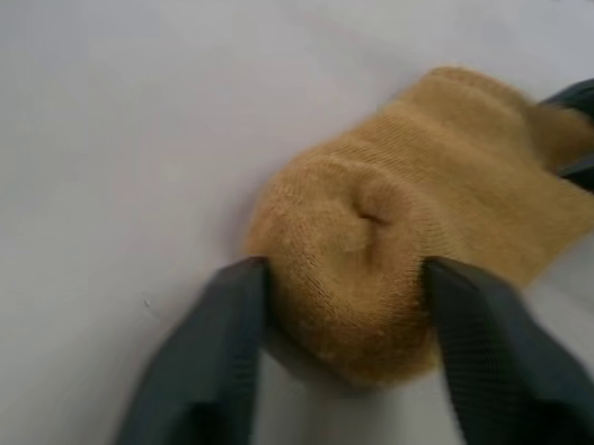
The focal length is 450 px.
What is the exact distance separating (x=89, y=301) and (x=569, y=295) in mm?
145

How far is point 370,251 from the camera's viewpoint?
0.370 feet

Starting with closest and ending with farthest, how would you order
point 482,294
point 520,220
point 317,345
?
point 482,294, point 317,345, point 520,220

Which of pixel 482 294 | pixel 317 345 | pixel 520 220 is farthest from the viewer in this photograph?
pixel 520 220

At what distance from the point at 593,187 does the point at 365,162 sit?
91 mm

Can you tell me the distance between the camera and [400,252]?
0.11m

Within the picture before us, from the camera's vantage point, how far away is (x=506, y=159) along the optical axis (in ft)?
0.56

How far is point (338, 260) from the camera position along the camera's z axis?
0.11 m

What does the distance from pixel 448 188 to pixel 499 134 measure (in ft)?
0.16

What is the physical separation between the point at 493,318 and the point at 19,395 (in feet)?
0.27

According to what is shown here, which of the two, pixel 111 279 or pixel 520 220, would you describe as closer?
pixel 111 279

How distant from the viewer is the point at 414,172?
0.484 ft

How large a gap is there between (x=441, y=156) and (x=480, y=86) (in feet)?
0.19

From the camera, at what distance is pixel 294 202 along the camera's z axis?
0.11 metres

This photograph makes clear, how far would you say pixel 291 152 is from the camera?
123 millimetres

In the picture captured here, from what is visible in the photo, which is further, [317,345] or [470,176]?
[470,176]

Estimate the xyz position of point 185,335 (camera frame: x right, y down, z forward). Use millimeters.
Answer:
(-19, 19, 74)

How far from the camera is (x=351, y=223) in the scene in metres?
0.11

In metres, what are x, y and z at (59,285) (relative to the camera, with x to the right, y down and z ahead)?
(-0.049, 0.013, 0.092)

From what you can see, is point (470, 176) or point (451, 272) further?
point (470, 176)

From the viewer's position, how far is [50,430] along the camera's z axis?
3.00 inches

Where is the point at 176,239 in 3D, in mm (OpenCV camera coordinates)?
(-28, 4, 103)

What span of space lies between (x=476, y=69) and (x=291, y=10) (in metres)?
0.10
